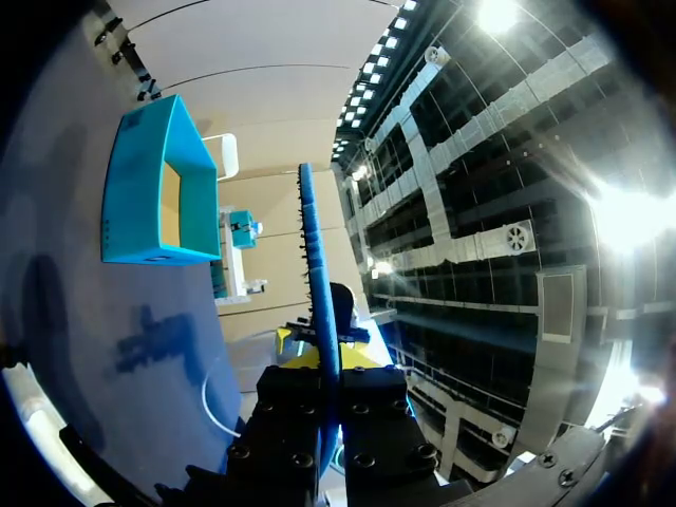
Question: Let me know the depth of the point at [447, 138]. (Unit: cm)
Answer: I'd say 379.3 cm.

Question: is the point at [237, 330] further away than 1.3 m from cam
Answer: Yes.

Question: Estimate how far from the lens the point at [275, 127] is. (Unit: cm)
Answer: Estimated at 199.9 cm.

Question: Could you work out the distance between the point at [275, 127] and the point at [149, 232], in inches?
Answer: I'd say 88.3 in.

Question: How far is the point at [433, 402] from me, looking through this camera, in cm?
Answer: I'd estimate 487.4 cm.

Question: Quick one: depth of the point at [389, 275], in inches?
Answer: That's 259.9 in.

